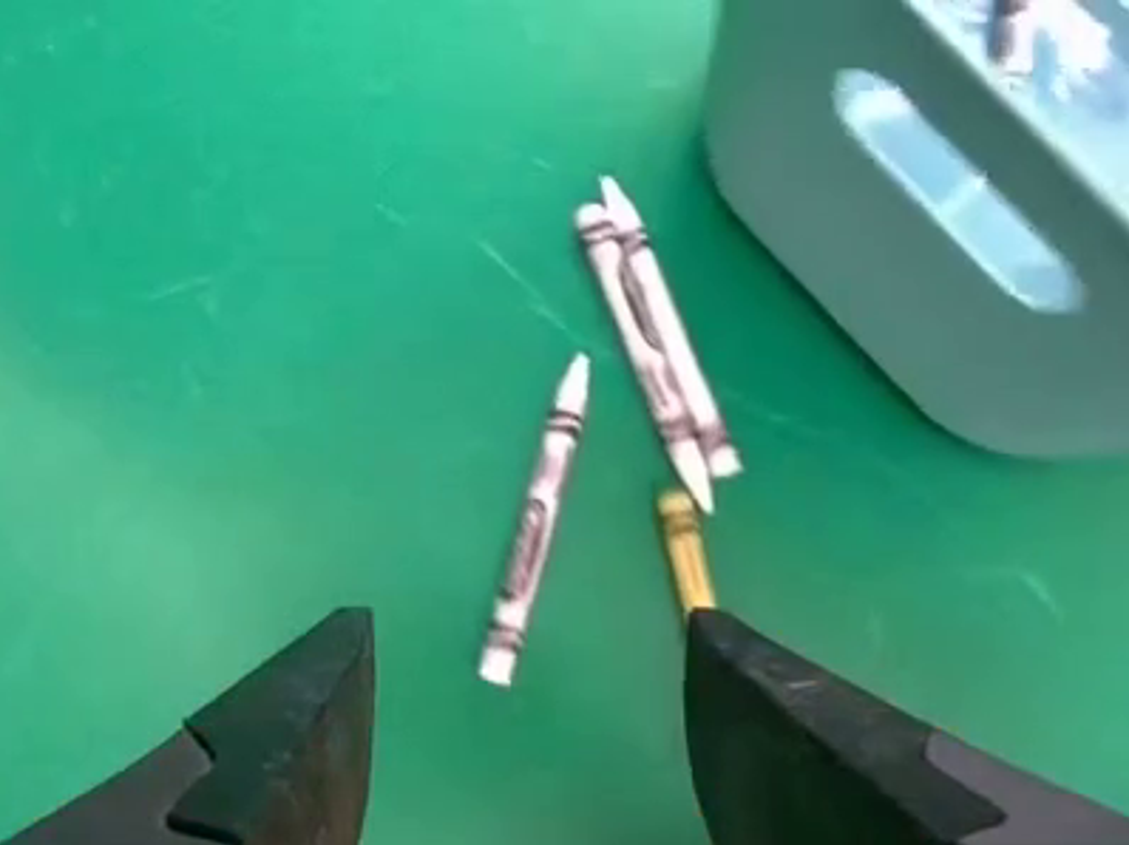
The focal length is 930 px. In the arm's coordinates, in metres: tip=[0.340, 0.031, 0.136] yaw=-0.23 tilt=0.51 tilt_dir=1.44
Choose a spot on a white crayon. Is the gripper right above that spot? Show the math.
White crayon: at (526, 568)
Spot straight below the gripper: (524, 656)
Error right in the picture ≈ 0.001 m
Error up in the picture ≈ 0.024 m
Picture right, in the arm's axes = (cos(yaw), sin(yaw)) = (cos(-0.23), sin(-0.23)) = (0.974, -0.228)
Picture up, in the arm's axes = (-sin(yaw), cos(yaw)) = (0.228, 0.974)
Move = error right · picture right + error up · picture up = 0.001 · (0.974, -0.228) + 0.024 · (0.228, 0.974) = (0.006, 0.023) m
New position = tip + move = (0.340, 0.031) + (0.006, 0.023) = (0.346, 0.054) m
Distance to move = √(0.006² + 0.023²) = 0.024 m
Lined up (within 0.02 m)? 0.024 ≥ 0.02, so no
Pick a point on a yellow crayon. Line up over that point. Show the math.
Yellow crayon: at (676, 506)
Spot straight below the gripper: (524, 656)
Error right in the picture ≈ 0.041 m
Error up in the picture ≈ 0.040 m
Picture right, in the arm's axes = (cos(yaw), sin(yaw)) = (cos(-0.23), sin(-0.23)) = (0.974, -0.228)
Picture up, in the arm's axes = (-sin(yaw), cos(yaw)) = (0.228, 0.974)
Move = error right · picture right + error up · picture up = 0.041 · (0.974, -0.228) + 0.040 · (0.228, 0.974) = (0.049, 0.030) m
New position = tip + move = (0.340, 0.031) + (0.049, 0.030) = (0.389, 0.061) m
Distance to move = √(0.049² + 0.030²) = 0.057 m
Lined up before moving (within 0.02 m)? 0.057 ≥ 0.02, so no
